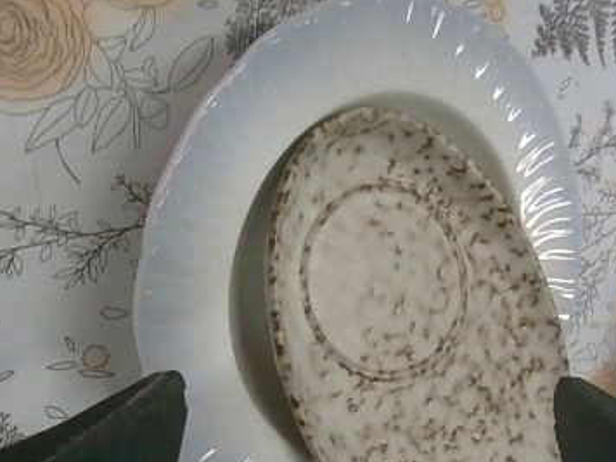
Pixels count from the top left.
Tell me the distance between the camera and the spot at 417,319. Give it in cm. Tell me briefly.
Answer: Approximately 23.6 centimeters.
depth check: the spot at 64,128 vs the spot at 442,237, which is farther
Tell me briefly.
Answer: Looks like the spot at 442,237.
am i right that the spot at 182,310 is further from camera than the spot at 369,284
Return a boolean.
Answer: False
